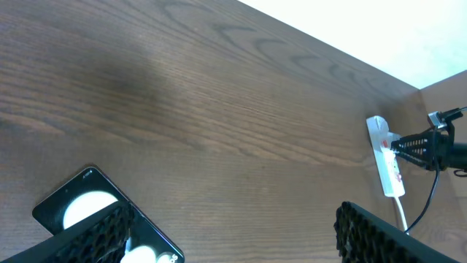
> How far are you from the phone at pixel (91, 186)? Measure from the fingertips.
23.8 cm
